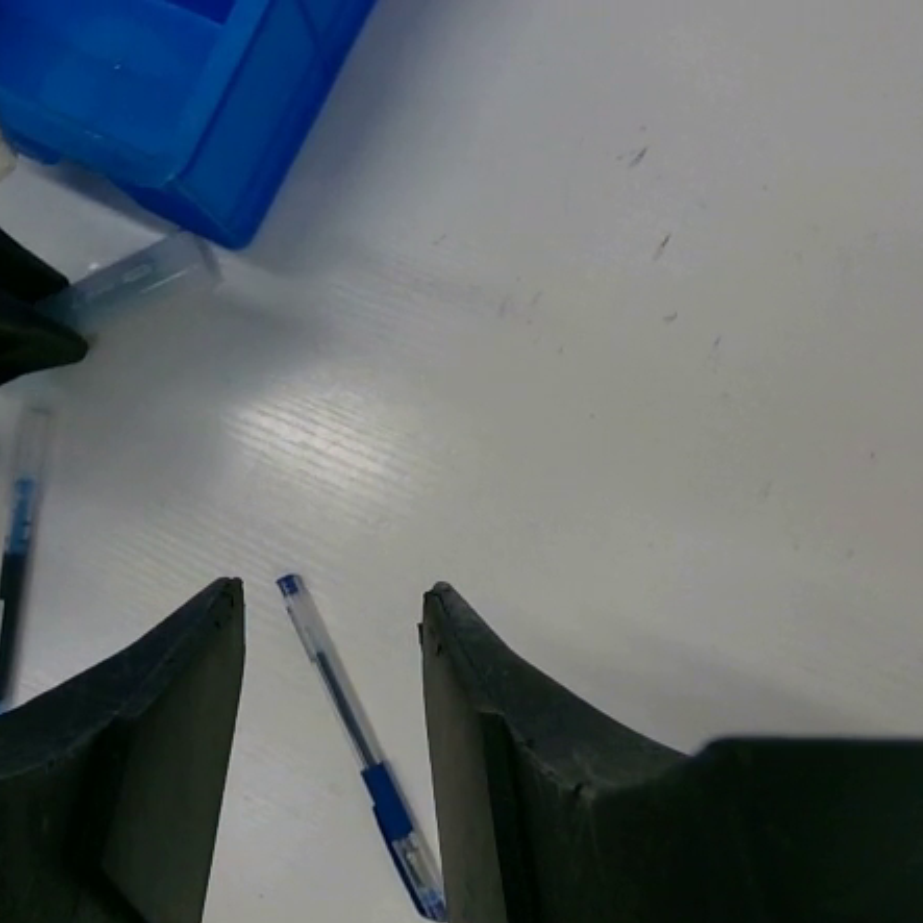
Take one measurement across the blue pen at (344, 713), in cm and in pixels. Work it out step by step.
Actual size ~ 15.2 cm
Endpoints: (282, 578), (441, 922)
Size in the image = sqrt((441 - 282)**2 + (922 - 578)**2) = 379 px
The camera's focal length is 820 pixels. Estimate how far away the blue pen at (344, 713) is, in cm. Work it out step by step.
Depth = focal length * actual size / size in the image = 820 * 15.2 / 379 = 32.9 cm
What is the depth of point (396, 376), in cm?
33.6
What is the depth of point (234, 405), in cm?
34.9
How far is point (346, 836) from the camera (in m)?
0.333
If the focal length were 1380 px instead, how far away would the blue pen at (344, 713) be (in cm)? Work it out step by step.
Depth = focal length * actual size / size in the image = 1380 * 15.2 / 379 = 55.3 cm
